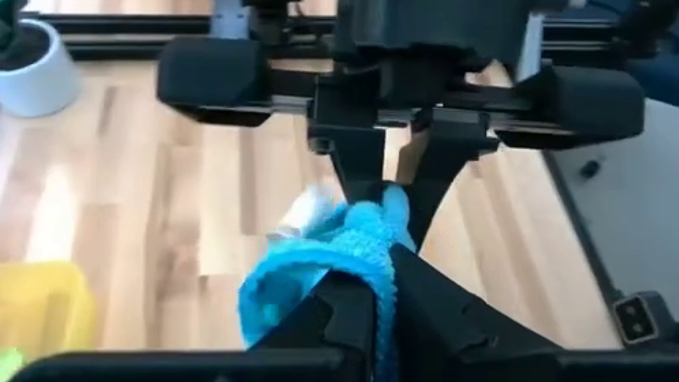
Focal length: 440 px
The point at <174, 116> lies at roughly five hundred seventy-three millimetres from the camera.
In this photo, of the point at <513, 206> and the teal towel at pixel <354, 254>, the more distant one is the point at <513, 206>.
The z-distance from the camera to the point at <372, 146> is one hundred seventy-one millimetres.
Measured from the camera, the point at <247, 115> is two hundred nine millimetres away.
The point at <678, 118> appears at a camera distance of one thousand eight hundred ninety-two millimetres.
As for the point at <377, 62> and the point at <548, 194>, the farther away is the point at <548, 194>.
